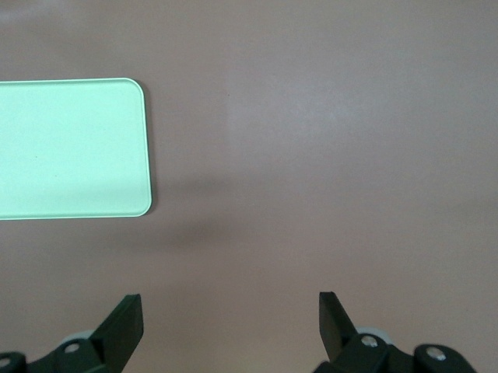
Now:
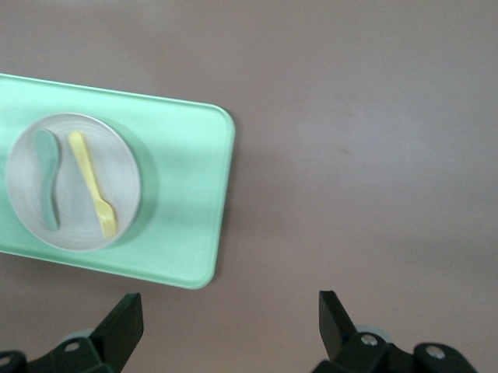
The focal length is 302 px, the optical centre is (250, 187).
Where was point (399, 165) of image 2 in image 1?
[265, 95]
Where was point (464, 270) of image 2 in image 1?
[329, 162]
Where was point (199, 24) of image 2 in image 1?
[102, 20]
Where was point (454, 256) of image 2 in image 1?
[319, 153]
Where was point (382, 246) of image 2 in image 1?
[268, 156]
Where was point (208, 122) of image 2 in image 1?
[124, 90]
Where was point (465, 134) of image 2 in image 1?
[305, 64]
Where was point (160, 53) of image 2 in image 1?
[79, 46]
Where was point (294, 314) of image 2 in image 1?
[218, 220]
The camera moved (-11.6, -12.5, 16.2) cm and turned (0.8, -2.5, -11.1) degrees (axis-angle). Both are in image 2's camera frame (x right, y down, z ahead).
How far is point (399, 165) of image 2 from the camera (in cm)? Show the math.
In image 1: (265, 95)
Lens distortion: small
Corrected for the turn = (265, 95) rotated by (-0.8, 2.5, 11.1) degrees = (295, 105)
Parallax in x = 295 - 399 = -104 px
Pixels from centre = 295 - 250 = 45 px
Depth = (focal length * move right - pixels from centre * move ahead) / parallax = (302 * (-11.6) - 45 * 16.2) / (-104) = (-3503.2 - 729) / (-104) = -4232.2 / (-104) = 40.7 cm
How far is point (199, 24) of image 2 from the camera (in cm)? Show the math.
In image 1: (102, 20)
Lens distortion: small
Corrected for the turn = (102, 20) rotated by (-0.8, 2.5, 11.1) degrees = (152, 5)
Parallax in x = 152 - 199 = -47 px
Pixels from centre = 152 - 250 = -98 px
Depth = (focal length * move right - pixels from centre * move ahead) / parallax = (302 * (-11.6) - (-98) * 16.2) / (-47) = (-3503.2 - (-1587.6)) / (-47) = -1915.6 / (-47) = 40.8 cm
